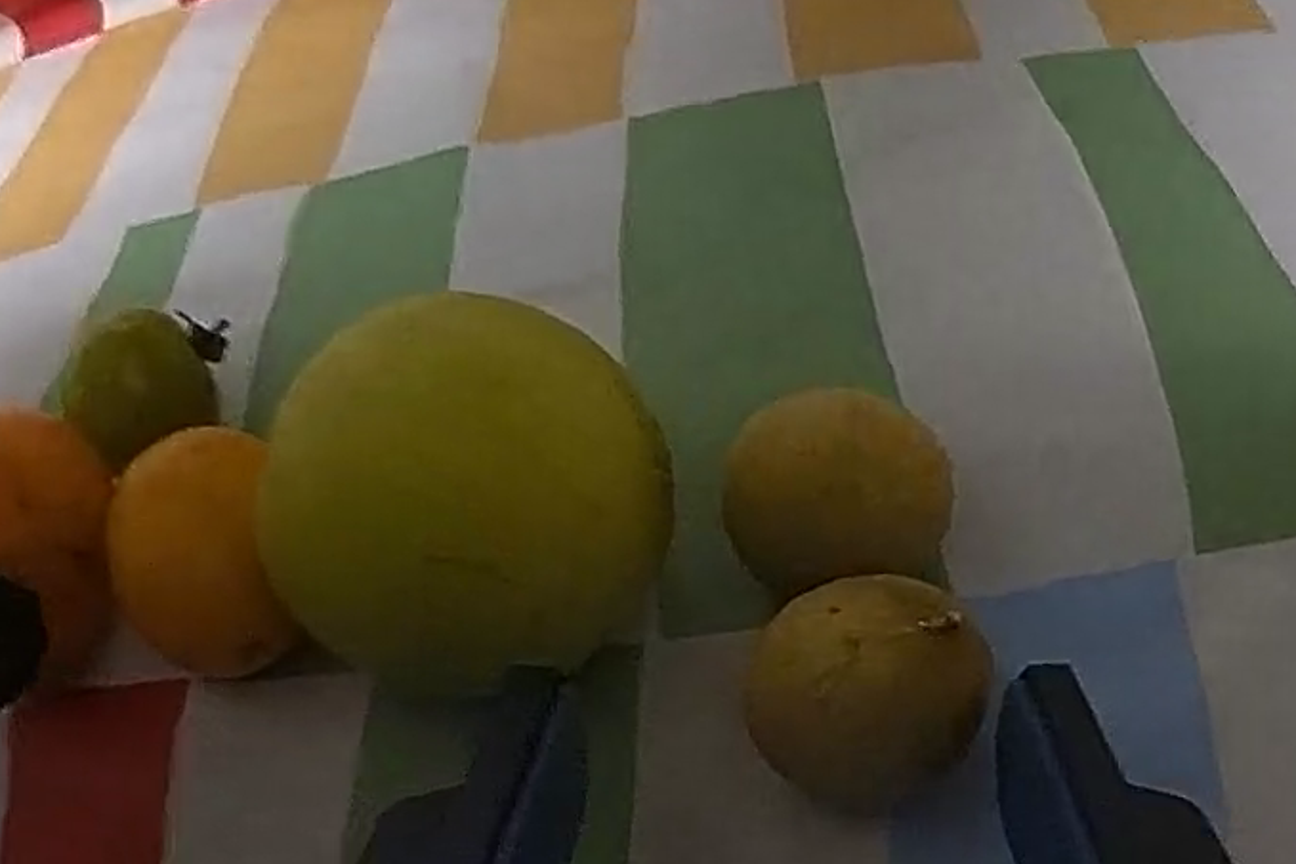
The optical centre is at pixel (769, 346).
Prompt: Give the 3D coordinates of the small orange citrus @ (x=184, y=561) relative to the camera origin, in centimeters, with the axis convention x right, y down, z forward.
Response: (-7.9, 2.4, 13.8)

